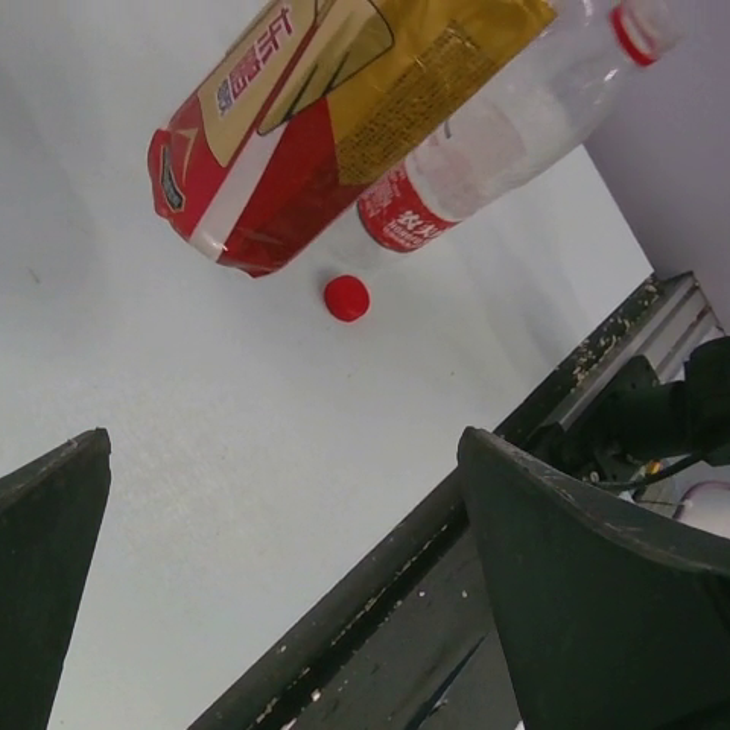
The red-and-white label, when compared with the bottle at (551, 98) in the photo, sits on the left.
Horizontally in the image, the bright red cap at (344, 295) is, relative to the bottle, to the left.
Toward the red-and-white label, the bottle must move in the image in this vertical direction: down.
